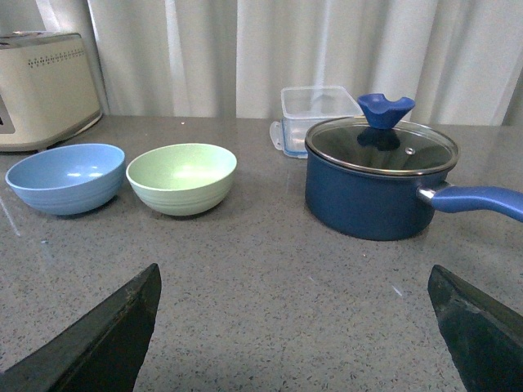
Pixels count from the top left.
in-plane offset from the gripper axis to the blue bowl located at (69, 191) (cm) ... left 22.2, down 10.2
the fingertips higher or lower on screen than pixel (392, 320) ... higher
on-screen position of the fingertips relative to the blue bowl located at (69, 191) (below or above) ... below
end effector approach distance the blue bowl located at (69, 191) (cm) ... 23.8
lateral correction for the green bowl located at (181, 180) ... left
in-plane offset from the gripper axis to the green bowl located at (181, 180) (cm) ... left 12.3, down 13.5
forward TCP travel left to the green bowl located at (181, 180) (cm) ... 33.4
